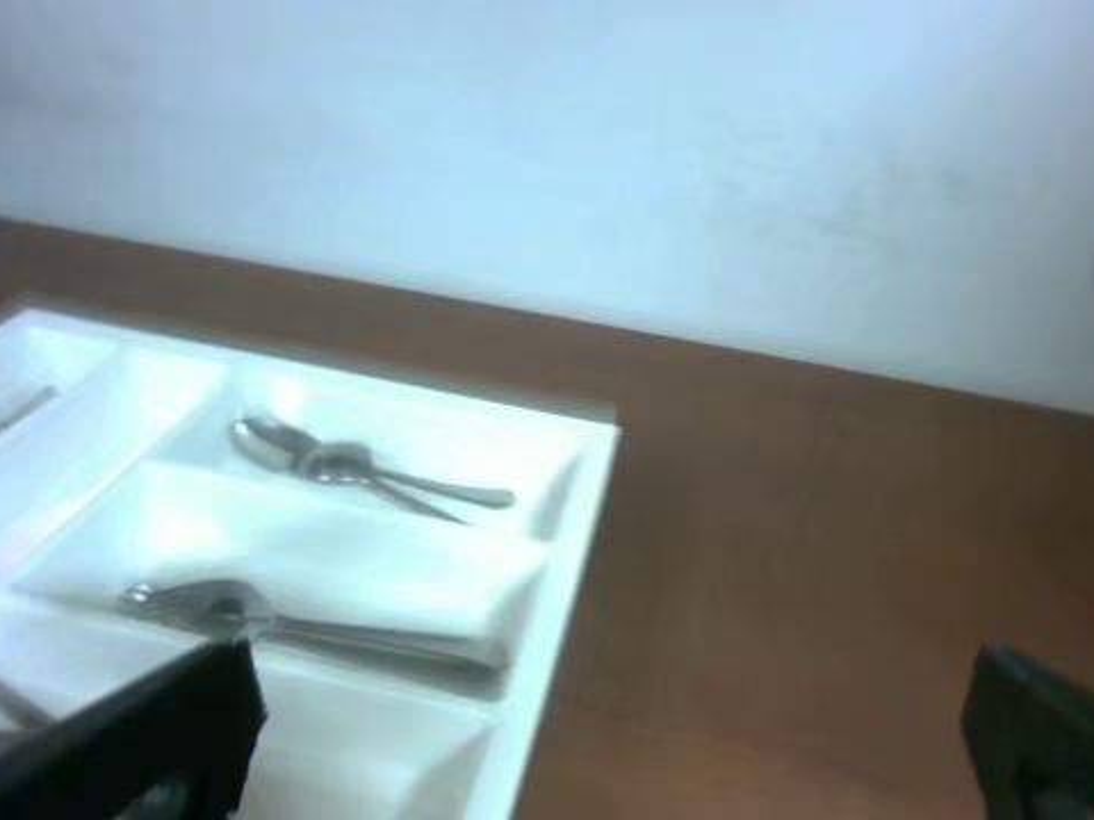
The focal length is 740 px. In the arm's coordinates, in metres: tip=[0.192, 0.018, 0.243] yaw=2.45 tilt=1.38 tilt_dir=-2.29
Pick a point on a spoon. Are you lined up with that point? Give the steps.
Spoon: at (219, 607)
Spot straight below the gripper: below the picture
Gap right in the picture ≈ -0.171 m
Gap up in the picture ≈ 0.187 m
Picture right, in the arm's axes = (cos(yaw), sin(yaw)) = (cos(2.45), sin(2.45)) = (-0.770, 0.638)
Picture up, in the arm's axes = (-sin(yaw), cos(yaw)) = (-0.638, -0.770)
Move = gap right × picture right + gap up × picture up = -0.171 × (-0.770, 0.638) + 0.187 × (-0.638, -0.770) = (0.012, -0.253) m
Target = tip + move = (0.192, 0.018) + (0.012, -0.253) = (0.204, -0.235) m
Distance to move = √(0.012² + (-0.253)²) = 0.253 m
Lined up (within 0.02 m)? 0.253 ≥ 0.02, so no
